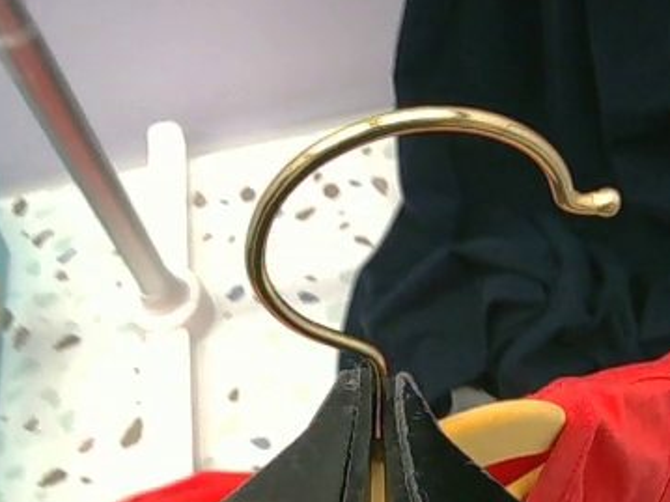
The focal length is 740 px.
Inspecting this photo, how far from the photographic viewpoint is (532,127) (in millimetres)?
497

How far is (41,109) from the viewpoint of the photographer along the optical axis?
38.9cm

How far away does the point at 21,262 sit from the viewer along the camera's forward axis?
0.622 metres

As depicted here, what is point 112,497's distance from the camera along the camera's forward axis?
1.585 ft

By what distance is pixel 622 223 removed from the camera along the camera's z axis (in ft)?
1.437

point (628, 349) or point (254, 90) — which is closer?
point (628, 349)

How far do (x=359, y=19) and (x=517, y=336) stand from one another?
1.089ft

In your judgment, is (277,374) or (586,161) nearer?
(586,161)

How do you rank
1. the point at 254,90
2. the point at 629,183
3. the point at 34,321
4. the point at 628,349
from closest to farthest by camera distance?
1. the point at 628,349
2. the point at 629,183
3. the point at 34,321
4. the point at 254,90

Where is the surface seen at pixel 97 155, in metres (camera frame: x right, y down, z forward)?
(-0.132, -0.053, 0.425)

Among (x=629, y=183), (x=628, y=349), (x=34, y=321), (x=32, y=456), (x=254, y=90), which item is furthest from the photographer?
(x=254, y=90)

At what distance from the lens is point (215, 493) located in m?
0.437

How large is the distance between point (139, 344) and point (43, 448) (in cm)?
9.7

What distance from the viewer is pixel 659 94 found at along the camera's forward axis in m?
0.368

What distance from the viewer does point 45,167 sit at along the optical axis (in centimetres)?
70.1

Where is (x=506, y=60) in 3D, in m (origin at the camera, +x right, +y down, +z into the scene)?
(0.111, -0.122, 0.477)

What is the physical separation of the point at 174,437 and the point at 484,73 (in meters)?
0.313

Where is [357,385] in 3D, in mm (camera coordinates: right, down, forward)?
(4, 25, 133)

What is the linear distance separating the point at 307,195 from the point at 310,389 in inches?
7.09

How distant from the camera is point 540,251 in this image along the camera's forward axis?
0.440 m

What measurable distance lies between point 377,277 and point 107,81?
0.296 meters

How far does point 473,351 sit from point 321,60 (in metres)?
0.324
